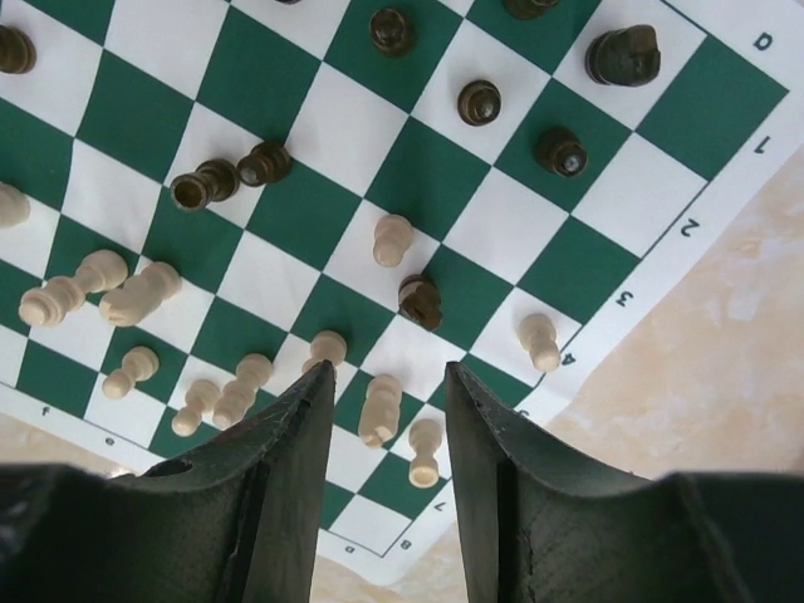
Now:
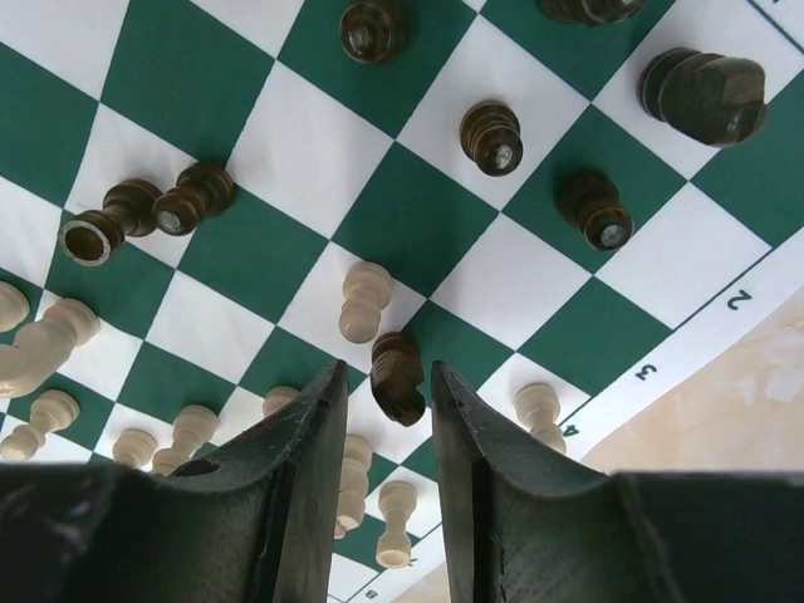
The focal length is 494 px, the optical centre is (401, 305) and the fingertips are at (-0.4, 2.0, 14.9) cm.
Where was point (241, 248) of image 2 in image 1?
[295, 208]
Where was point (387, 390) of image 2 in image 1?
[412, 300]
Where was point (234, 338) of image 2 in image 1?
[287, 288]
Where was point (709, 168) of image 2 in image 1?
[647, 121]
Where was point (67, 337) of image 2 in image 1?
[159, 287]
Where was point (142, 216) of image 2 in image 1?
[223, 182]
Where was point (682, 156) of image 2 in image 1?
[625, 112]
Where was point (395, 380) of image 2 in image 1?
[419, 297]
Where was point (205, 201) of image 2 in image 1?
[272, 164]
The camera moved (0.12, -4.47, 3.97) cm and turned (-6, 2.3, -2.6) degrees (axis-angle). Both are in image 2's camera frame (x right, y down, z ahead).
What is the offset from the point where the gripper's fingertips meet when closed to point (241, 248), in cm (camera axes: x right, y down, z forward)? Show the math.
In image 1: (295, 208)
Lens distortion: small
With the camera's turn undone = (295, 208) rotated by (6, -2.3, 2.6) degrees = (277, 146)
Disparity in y = 146 − 248 = -102 px
Pixels from centre = 146 − 305 = -159 px
Depth = (focal length × move down − pixels from centre × move ahead) / disparity = (494 × (-4.47) − (-159) × 3.97) / (-102) = (-2208.18 − (-631.23)) / (-102) = -1576.95 / (-102) = 15.5 cm
Right of the camera = (x − centre x) × depth / focal length = (241 − 401) × 15.5 / 494 = -5.0 cm
Down from the camera = (y − centre y) × depth / focal length = (248 − 305) × 15.5 / 494 = -1.8 cm
From the fingertips = (right, down, depth) − fingertips = (-5.0, -1.8, 15.5) − (-0.4, 2.0, 14.9) = (-4.6, -3.8, 0.6) cm
Between the fingers? no
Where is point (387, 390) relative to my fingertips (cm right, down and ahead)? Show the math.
In image 1: (412, 300)
Lens distortion: small
With the camera's turn undone = (412, 300) rotated by (6, -2.3, 2.6) degrees = (394, 248)
Disparity in y = 248 − 390 = -142 px
Pixels from centre = 248 − 305 = -57 px
Depth = (focal length × move down − pixels from centre × move ahead) / disparity = (494 × (-4.47) − (-57) × 3.97) / (-142) = (-2208.18 − (-226.29)) / (-142) = -1981.89 / (-142) = 14.0 cm
Right of the camera = (x − centre x) × depth / focal length = (387 − 401) × 14.0 / 494 = -0.4 cm
Down from the camera = (y − centre y) × depth / focal length = (390 − 305) × 14.0 / 494 = 2.4 cm
From the fingertips = (right, down, depth) − fingertips = (-0.4, 2.4, 14.0) − (-0.4, 2.0, 14.9) = (0.0, 0.4, -0.9) cm
Between the fingers? yes
